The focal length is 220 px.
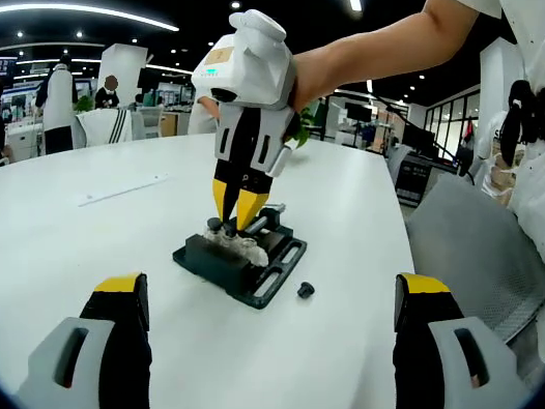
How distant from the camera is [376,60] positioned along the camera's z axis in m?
0.180

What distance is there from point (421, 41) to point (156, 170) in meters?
0.685

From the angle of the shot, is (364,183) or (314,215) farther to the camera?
(364,183)

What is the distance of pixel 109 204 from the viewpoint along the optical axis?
1.172 ft

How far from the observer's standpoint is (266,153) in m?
0.201

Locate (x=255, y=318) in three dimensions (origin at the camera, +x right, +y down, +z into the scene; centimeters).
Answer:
(-1.7, 12.1, 20.9)

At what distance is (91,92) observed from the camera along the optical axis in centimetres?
308.5

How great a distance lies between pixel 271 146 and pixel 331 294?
0.195 metres

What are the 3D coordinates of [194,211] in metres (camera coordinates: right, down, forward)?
(-0.152, 0.016, 0.408)

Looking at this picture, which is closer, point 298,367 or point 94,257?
point 298,367

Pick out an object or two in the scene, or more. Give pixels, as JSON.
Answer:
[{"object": "white round table", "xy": [22, 223]}, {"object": "grey chair", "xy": [467, 242]}]

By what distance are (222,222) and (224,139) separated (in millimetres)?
93

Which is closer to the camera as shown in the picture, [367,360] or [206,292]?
[367,360]

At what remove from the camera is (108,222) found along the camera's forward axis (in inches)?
11.94

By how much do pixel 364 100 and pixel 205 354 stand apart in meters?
6.079

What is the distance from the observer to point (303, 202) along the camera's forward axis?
1.772ft

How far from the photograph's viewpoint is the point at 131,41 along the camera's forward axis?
9.423 ft

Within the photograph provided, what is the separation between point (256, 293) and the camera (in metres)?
0.241
